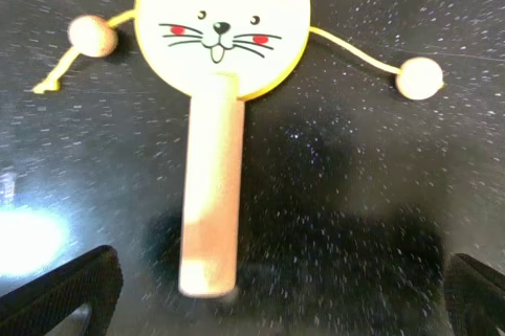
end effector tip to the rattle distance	6 cm
